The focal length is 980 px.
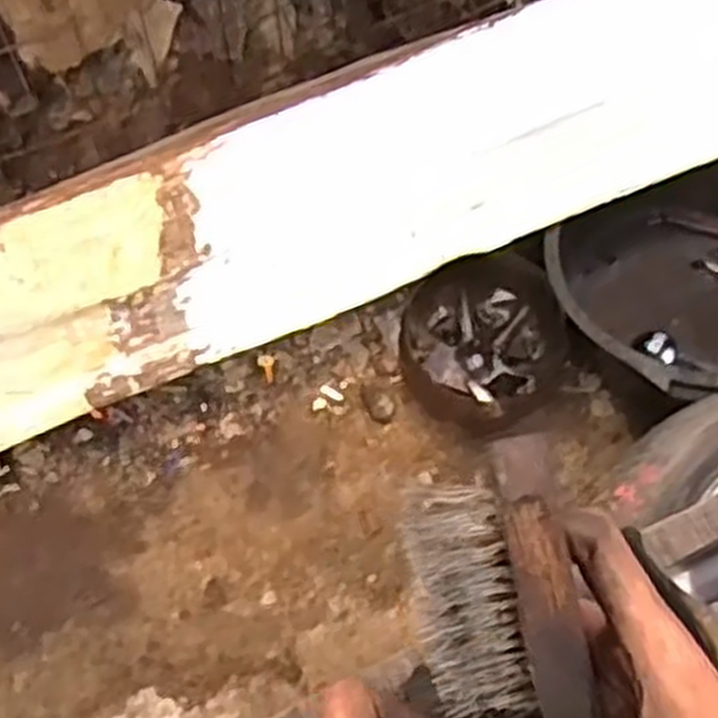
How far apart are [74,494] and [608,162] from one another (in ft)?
3.024

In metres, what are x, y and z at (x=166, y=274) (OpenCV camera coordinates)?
(-0.252, -0.109, 1.280)

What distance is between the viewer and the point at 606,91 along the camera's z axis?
1.433 metres

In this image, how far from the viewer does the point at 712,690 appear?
0.300 m

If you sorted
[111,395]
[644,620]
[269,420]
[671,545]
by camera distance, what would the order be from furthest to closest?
[269,420], [111,395], [671,545], [644,620]

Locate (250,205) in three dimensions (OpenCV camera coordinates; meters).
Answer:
(-0.141, -0.198, 1.287)

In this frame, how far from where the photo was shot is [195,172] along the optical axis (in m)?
1.227

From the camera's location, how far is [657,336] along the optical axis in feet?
4.813

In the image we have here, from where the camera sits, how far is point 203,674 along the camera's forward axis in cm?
133.5

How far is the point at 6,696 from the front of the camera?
1.277m

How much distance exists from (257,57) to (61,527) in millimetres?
778

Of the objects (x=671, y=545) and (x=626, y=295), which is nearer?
(x=671, y=545)

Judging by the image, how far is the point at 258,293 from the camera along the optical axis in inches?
53.86

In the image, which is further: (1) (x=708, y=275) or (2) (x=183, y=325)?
(1) (x=708, y=275)

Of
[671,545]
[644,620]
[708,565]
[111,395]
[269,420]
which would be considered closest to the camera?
[644,620]

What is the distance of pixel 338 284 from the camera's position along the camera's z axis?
1411 millimetres

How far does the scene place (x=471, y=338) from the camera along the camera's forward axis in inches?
60.92

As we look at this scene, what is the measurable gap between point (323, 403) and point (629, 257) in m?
0.542

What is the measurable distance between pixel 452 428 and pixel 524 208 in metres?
0.342

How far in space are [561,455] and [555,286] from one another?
0.262 meters

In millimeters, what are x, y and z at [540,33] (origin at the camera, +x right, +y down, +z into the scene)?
(239, -429, 1351)

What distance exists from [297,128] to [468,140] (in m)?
0.258

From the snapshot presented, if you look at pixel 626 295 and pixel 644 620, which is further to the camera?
pixel 626 295
